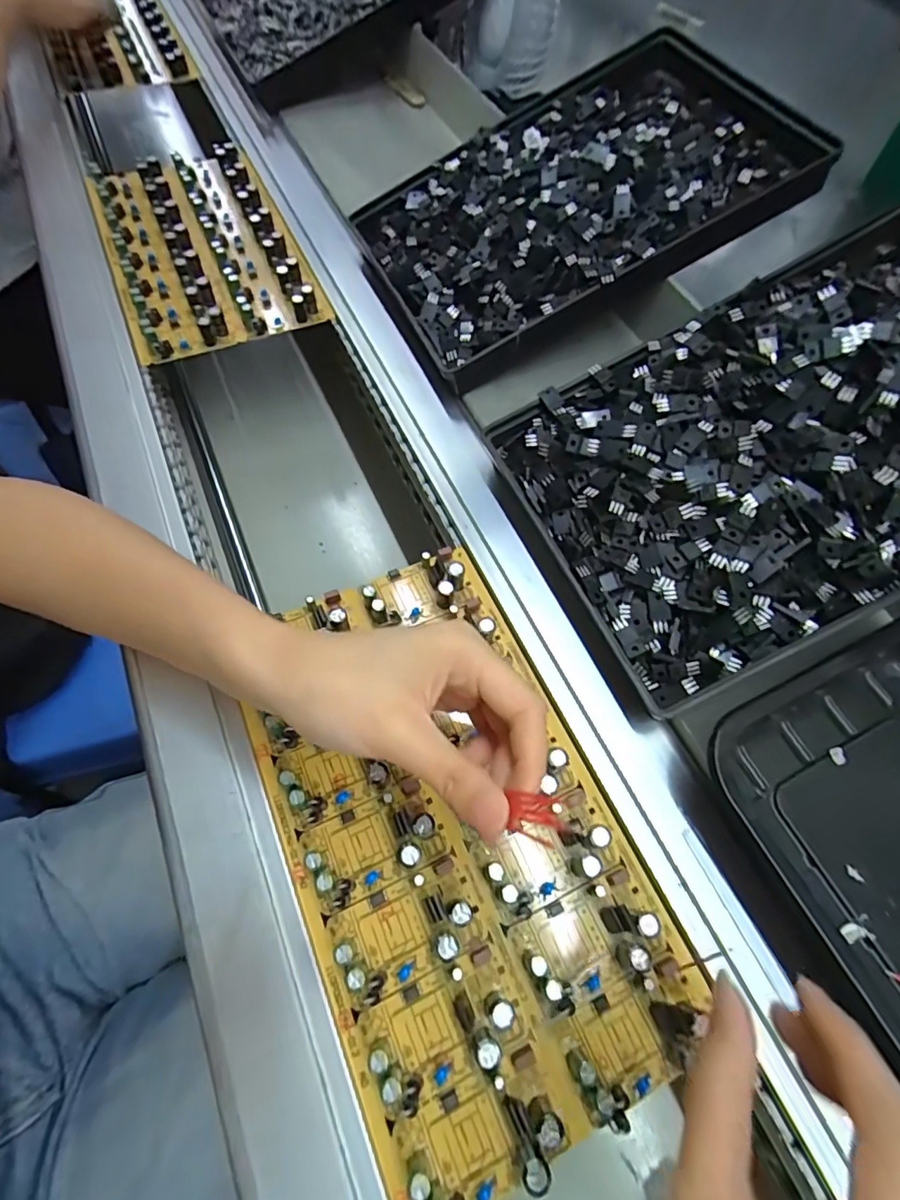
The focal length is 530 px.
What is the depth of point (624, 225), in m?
0.357
